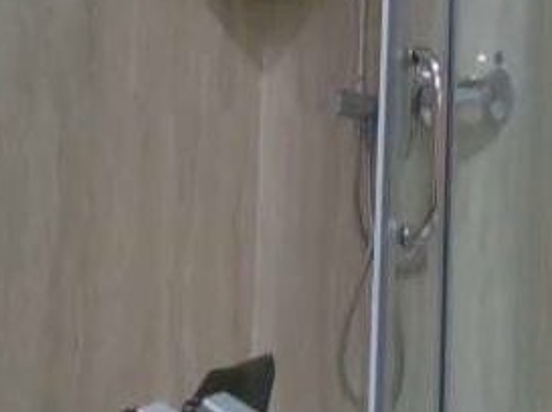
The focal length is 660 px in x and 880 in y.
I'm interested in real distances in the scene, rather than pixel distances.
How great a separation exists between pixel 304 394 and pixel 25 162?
634 millimetres

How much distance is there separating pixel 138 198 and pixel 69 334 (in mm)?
233

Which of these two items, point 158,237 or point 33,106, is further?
point 158,237

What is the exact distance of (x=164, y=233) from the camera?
145.7 centimetres

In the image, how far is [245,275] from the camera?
1.562 metres

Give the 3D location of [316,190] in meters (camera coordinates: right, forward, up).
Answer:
(0.090, 1.421, 0.026)

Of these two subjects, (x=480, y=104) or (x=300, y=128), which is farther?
(x=300, y=128)

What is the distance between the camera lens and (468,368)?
112.1cm

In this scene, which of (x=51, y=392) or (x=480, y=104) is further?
(x=51, y=392)

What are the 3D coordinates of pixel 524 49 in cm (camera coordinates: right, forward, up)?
(41.1, 103.4, 19.5)

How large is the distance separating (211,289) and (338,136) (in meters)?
0.393

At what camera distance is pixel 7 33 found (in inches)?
49.80

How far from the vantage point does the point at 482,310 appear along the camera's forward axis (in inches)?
43.41

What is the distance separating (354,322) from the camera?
52.25 inches

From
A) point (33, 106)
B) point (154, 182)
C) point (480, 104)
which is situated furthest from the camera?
point (154, 182)

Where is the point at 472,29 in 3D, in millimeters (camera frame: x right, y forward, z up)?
(348, 1124, 237)

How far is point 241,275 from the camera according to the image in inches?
61.37

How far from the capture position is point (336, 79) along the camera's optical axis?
4.549 feet

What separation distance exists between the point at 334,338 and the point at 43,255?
55.9 centimetres

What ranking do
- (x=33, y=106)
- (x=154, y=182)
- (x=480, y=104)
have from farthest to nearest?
(x=154, y=182) → (x=33, y=106) → (x=480, y=104)

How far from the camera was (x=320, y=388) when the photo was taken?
138.1 centimetres

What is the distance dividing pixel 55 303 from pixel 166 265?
225 mm

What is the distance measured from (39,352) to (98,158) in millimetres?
289
